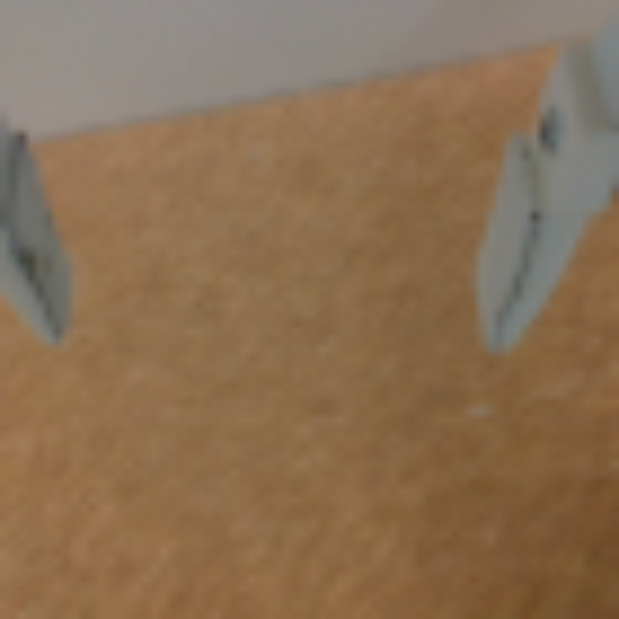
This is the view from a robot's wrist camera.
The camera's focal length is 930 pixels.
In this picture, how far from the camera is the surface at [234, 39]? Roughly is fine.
396 mm

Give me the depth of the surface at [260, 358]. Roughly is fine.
353 mm

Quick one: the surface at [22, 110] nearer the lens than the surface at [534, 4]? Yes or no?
no

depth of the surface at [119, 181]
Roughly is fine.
418 mm

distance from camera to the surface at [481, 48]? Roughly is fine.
390 mm

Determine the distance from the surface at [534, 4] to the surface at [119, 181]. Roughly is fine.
192 mm

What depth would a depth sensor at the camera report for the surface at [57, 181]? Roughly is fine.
427 mm

